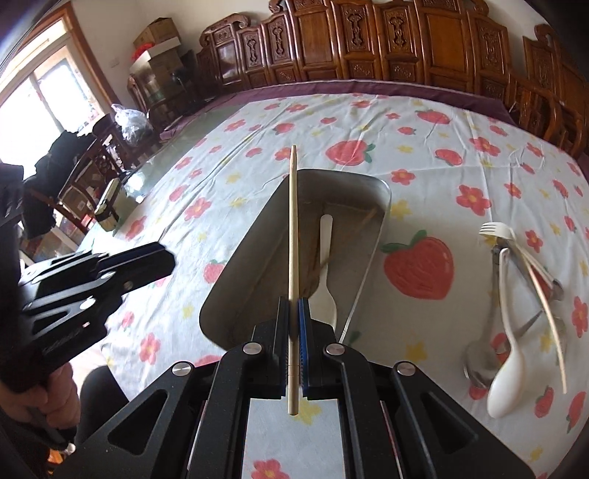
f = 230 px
1. Work out how far the point at 103,243 is from the camera's viewpoint.
Approx. 43.7 cm.
2. What is the direct line distance between the pale wooden spoon located at 326,236 and the point at 440,182?
Approx. 18.7 cm.
3. How far off is the pale wooden spoon located at 326,236 from whoever took this picture?
Approx. 24.8 cm.
4. Which is nearer to the camera, would you say: the grey metal tray located at 228,295 or the point at 353,208?
The grey metal tray located at 228,295.
5. What's the length of the vector from the point at 103,243 to the grey metal tray located at 228,295?
Approx. 48.8 cm.
6. How much distance separates the camera from the point at 234,288?
Approx. 21.9 cm.
7. Is the point at 194,361 farther from the camera than the point at 116,174, or is it the other way around?
The point at 116,174.
